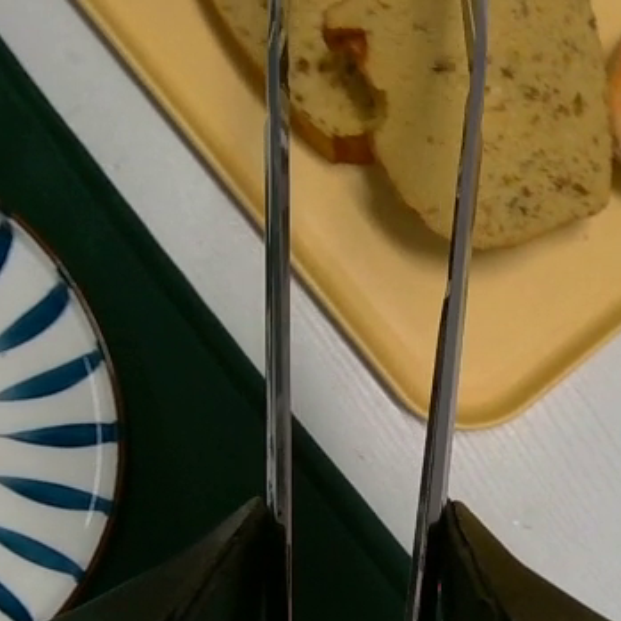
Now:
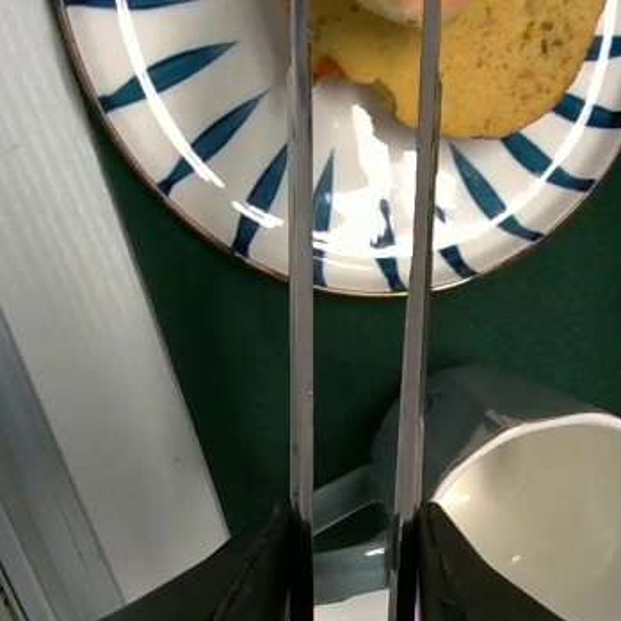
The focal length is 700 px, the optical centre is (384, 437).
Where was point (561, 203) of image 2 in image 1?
[98, 529]
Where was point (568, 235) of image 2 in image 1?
[128, 549]
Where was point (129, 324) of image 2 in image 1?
out of view
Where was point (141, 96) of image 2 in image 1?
out of view
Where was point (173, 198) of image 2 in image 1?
out of view
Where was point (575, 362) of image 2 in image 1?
out of view
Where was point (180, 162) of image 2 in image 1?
out of view
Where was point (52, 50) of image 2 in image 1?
out of view
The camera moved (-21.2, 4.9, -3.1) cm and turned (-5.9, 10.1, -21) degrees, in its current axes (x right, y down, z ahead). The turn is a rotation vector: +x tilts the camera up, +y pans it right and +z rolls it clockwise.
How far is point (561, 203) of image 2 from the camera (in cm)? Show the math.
Match in image 1: (98, 529)
Lens distortion: small
Corrected for the turn = (98, 529) rotated by (5.9, -10.1, 21) degrees = (-58, 321)
Parallax in x = -58 - 561 = -619 px
Pixels from centre = -58 - 384 = -442 px
Depth = (focal length * move right - pixels from centre * move ahead) / parallax = (700 * (-21.2) - (-442) * (-3.1)) / (-619) = (-14840 - 1370.2) / (-619) = -16210.2 / (-619) = 26.2 cm
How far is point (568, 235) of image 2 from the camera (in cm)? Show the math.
Match in image 1: (128, 549)
Lens distortion: small
Corrected for the turn = (128, 549) rotated by (5.9, -10.1, 21) degrees = (-32, 353)
Parallax in x = -32 - 568 = -600 px
Pixels from centre = -32 - 384 = -416 px
Depth = (focal length * move right - pixels from centre * move ahead) / parallax = (700 * (-21.2) - (-416) * (-3.1)) / (-600) = (-14840 - 1289.6) / (-600) = -16129.6 / (-600) = 26.9 cm
